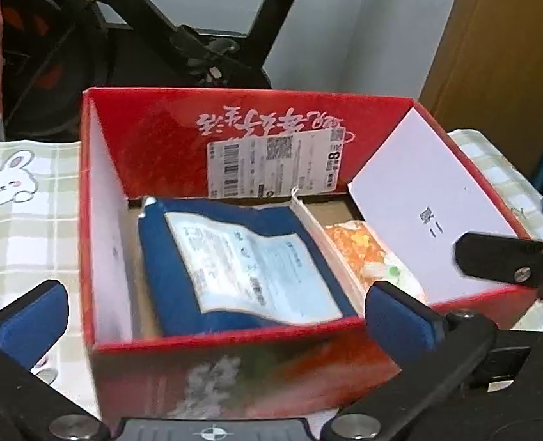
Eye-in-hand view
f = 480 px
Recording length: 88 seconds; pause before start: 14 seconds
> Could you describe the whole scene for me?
An open red box with pale inner sides sits on a light checked cloth with purple drawings, holding a dark blue package and an orange and white packet. Dark gripper parts with blue pads show along the bottom and right edges. Behind the box are some black equipment, a grey surface and a brown panel.
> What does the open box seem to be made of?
Cardboard
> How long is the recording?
88 seconds
> In the actual world, the red cardboard box at column 224, row 134 is how far from the surface at column 309, row 44 (cm)? Answer in a sentence.
Measured in 3D, the distance from the red cardboard box at column 224, row 134 to the surface at column 309, row 44 is 103.2 cm.
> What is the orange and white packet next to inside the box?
It is next to the dark blue package.
> How far does the camera sit from the red cardboard box at column 224, row 134 (cm)? Answer in a sentence.
The red cardboard box at column 224, row 134 has a depth from the camera of 40.6 cm.
